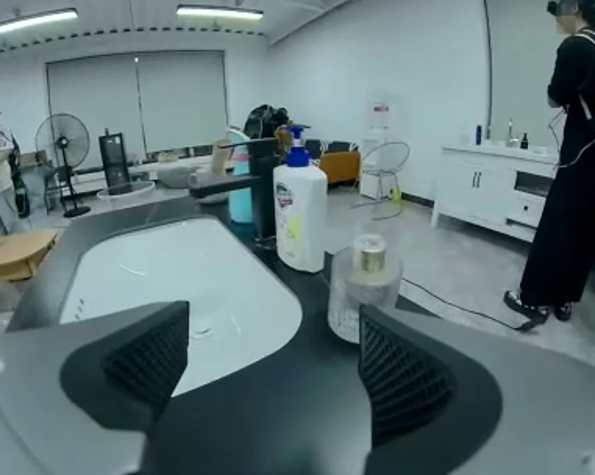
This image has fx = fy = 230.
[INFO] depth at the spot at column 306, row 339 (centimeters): 24.2
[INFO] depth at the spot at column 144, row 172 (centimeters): 377.6
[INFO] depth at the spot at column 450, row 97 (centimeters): 197.1
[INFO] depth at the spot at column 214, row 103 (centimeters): 421.4
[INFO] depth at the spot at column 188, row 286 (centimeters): 32.8
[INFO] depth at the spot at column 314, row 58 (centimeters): 327.1
